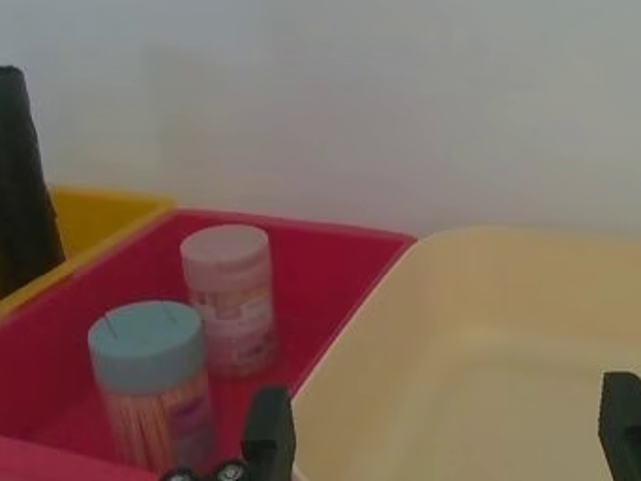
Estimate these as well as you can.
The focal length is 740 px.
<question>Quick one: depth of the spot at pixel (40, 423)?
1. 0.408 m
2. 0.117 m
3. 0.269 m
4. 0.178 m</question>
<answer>1.</answer>
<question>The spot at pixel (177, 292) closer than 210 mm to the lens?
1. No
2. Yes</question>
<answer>1.</answer>
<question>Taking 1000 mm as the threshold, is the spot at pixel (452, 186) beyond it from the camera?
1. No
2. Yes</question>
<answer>1.</answer>
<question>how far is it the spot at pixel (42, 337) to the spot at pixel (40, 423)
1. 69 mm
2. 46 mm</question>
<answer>2.</answer>
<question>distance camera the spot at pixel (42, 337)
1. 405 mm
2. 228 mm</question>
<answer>1.</answer>
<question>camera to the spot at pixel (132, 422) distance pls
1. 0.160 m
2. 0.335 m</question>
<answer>2.</answer>
